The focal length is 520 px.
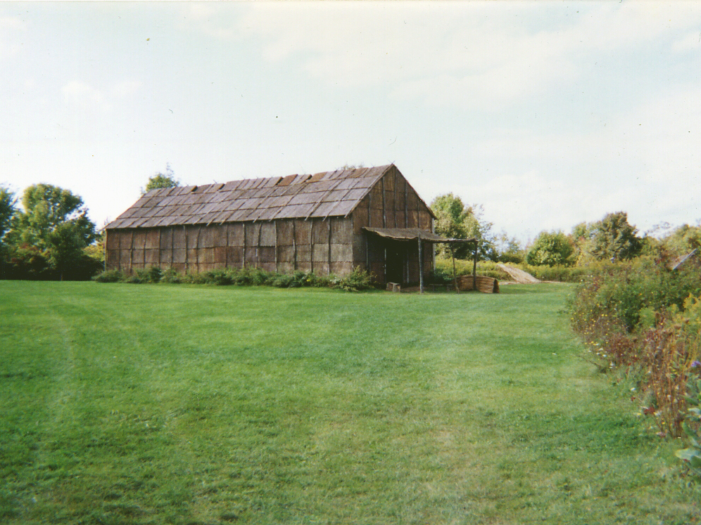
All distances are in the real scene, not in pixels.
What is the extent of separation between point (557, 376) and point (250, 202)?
25.5 m

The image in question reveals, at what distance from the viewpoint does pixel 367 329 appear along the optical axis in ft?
36.7

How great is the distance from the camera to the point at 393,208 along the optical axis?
28.1m

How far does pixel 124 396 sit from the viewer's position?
6.69 m

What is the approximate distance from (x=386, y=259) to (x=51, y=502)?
2345cm

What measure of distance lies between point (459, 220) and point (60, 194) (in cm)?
3065

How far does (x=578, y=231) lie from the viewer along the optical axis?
3602cm

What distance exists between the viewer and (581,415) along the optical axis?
596cm

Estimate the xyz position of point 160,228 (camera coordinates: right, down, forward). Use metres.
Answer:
(-12.16, -2.17, 33.83)

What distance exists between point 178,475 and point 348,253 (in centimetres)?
2078

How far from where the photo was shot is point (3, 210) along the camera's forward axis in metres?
12.9

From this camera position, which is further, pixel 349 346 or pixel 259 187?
pixel 259 187

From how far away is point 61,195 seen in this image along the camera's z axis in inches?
1406

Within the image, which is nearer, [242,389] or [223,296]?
[242,389]

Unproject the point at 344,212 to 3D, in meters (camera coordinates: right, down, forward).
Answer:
(-0.27, -2.44, 25.28)

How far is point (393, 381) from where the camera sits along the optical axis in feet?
24.3

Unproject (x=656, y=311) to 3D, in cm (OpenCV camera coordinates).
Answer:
(452, 73, 744)

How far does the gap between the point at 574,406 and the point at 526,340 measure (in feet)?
12.2

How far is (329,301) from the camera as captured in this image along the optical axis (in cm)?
1652

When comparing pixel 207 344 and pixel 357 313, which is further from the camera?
pixel 357 313

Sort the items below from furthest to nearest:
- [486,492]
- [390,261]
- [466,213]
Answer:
1. [466,213]
2. [390,261]
3. [486,492]

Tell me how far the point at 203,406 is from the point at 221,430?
0.80 metres

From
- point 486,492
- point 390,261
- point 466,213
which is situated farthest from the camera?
point 466,213
